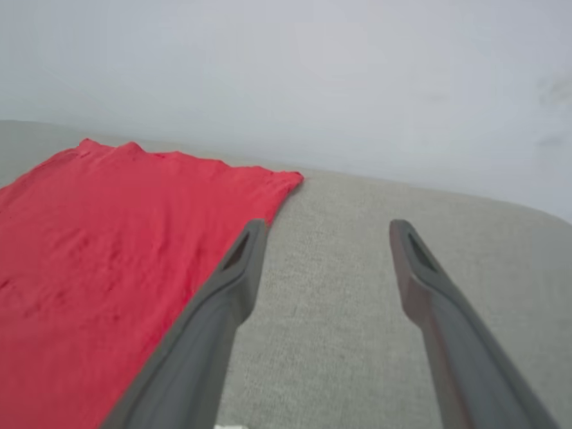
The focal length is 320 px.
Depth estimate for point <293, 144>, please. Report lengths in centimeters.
It's about 63.8 centimeters away.
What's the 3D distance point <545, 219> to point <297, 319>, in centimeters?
35.0 centimeters
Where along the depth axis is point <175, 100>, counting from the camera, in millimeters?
I'd say 667 millimeters.
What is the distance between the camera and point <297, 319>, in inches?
Depth: 10.0 inches.
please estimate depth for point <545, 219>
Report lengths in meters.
Its depth is about 0.361 meters.
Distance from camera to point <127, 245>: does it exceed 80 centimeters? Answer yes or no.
no
